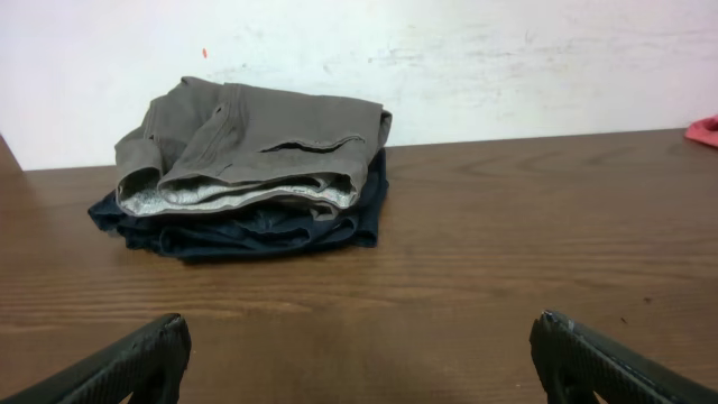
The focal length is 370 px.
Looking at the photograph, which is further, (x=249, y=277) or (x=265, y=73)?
(x=265, y=73)

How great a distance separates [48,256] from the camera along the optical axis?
0.411 m

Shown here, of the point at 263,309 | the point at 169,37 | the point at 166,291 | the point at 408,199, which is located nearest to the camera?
the point at 263,309

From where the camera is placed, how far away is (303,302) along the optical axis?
1.088ft

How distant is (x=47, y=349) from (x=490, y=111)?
2.033 feet

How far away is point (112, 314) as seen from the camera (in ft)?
1.079

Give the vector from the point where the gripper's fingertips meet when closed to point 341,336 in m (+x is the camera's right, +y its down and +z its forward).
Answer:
(-0.016, 0.076, 0.203)

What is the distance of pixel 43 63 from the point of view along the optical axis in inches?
20.65

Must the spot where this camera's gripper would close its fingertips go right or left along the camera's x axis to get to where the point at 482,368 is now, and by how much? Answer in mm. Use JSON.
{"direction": "right", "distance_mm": 90}

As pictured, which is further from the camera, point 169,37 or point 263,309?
point 169,37

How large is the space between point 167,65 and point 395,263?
446mm

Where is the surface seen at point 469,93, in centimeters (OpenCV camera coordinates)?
(17.1, -17.3, 57.9)

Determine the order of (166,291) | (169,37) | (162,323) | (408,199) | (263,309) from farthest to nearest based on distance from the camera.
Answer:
(169,37) > (408,199) > (166,291) > (263,309) > (162,323)

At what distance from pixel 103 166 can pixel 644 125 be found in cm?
93.0

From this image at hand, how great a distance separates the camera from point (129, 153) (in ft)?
1.081

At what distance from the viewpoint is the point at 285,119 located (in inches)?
18.52

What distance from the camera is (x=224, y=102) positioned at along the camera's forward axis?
0.450 m

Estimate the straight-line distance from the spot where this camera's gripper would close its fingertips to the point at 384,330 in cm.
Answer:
21.8

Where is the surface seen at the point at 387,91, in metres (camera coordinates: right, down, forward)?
(0.040, -0.174, 0.570)

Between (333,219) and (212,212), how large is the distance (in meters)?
0.111

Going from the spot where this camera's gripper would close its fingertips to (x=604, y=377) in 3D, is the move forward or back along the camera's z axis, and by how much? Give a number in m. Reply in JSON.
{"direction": "back", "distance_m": 0.025}

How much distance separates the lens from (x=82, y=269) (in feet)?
1.268

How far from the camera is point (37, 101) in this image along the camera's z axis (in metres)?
0.553

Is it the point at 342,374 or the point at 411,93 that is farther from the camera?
the point at 411,93

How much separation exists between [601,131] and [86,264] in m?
0.777

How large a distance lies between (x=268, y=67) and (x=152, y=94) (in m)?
0.187

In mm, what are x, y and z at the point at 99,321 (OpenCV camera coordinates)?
(-236, 107, 323)
